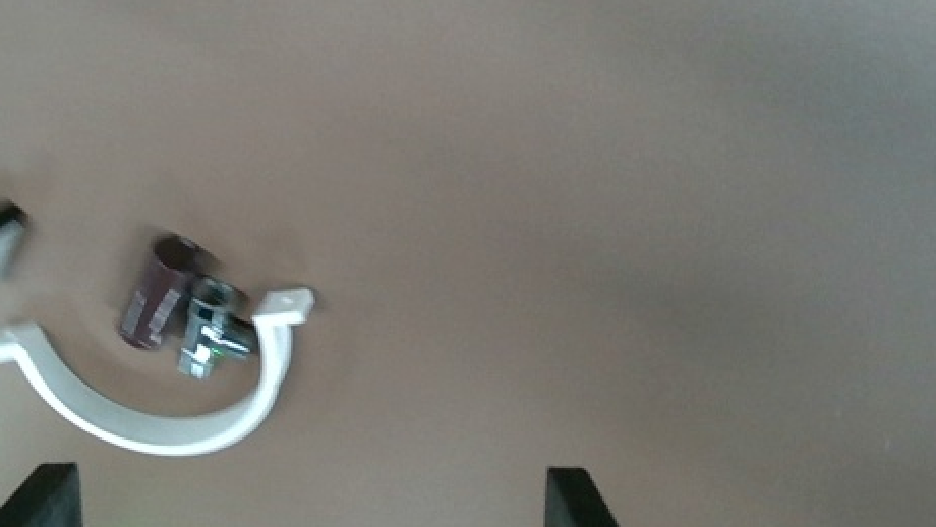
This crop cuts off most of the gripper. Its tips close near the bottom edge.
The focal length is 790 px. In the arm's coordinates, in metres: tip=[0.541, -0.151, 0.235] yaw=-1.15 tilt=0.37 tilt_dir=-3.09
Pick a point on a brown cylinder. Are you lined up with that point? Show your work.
Brown cylinder: pixel (161, 294)
Spot straight below the gripper: (409, 131)
Gap right in the image ~ -0.128 m
Gap up in the image ~ -0.086 m
Image right, in the arm's axes = (cos(yaw), sin(yaw)) = (cos(-1.15), sin(-1.15)) = (0.408, -0.913)
Image up, in the arm's axes = (-sin(yaw), cos(yaw)) = (0.913, 0.408)
Move = gap right * image right + gap up * image up = -0.128 * (0.408, -0.913) + (-0.086) * (0.913, 0.408) = (-0.131, 0.082) m
Target = tip + move = (0.541, -0.151) + (-0.131, 0.082) = (0.410, -0.069) m
Length of the move = sqrt((-0.131)**2 + 0.082**2) = 0.155 m
Lined up (within 0.02 m)? 0.155 >= 0.02, so no
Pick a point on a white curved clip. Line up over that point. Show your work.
White curved clip: pixel (161, 426)
Spot straight below the gripper: (409, 131)
Gap right in the image ~ -0.152 m
Gap up in the image ~ -0.197 m
Image right, in the arm's axes = (cos(yaw), sin(yaw)) = (cos(-1.15), sin(-1.15)) = (0.408, -0.913)
Image up, in the arm's axes = (-sin(yaw), cos(yaw)) = (0.913, 0.408)
Move = gap right * image right + gap up * image up = -0.152 * (0.408, -0.913) + (-0.197) * (0.913, 0.408) = (-0.242, 0.058) m
Target = tip + move = (0.541, -0.151) + (-0.242, 0.058) = (0.299, -0.093) m
Length of the move = sqrt((-0.242)**2 + 0.058**2) = 0.249 m
Lined up already (within 0.02 m)? 0.249 >= 0.02, so no
